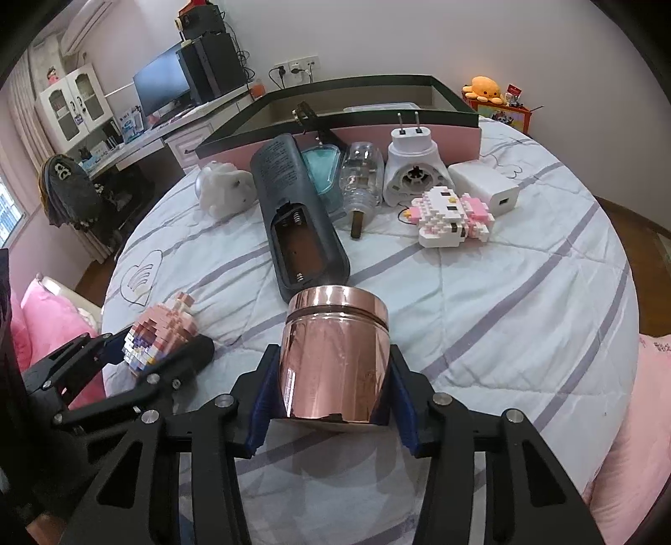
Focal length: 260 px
is the rose-gold metal jar located at (334, 358) over 69 millimeters wide
no

Of the white charger located at (474, 178) and the rose-gold metal jar located at (334, 358), which one is farther from the camera?
Given the rose-gold metal jar located at (334, 358) and the white charger located at (474, 178), the farther one from the lens is the white charger.

